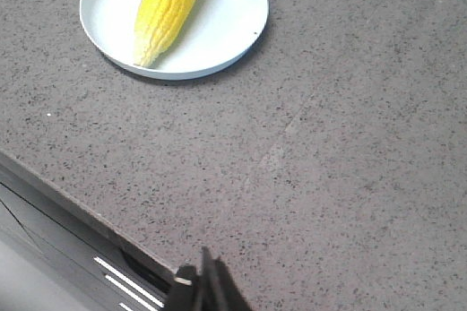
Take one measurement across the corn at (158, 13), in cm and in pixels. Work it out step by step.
Real size ≈ 4.4 cm
Edge pixels: (139, 6), (184, 23)
Apparent size = √((184 - 139)² + (23 - 6)²) = 48 px
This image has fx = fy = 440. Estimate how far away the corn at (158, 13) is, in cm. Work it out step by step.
Depth = focal length × real size / apparent size = 440 × 4.4 / 48 = 40.3 cm
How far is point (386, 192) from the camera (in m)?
0.358
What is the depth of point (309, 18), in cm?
45.8
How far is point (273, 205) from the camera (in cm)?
35.0
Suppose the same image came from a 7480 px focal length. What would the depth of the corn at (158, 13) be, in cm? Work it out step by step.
Depth = focal length × real size / apparent size = 7480 × 4.4 / 48 = 685.7 cm
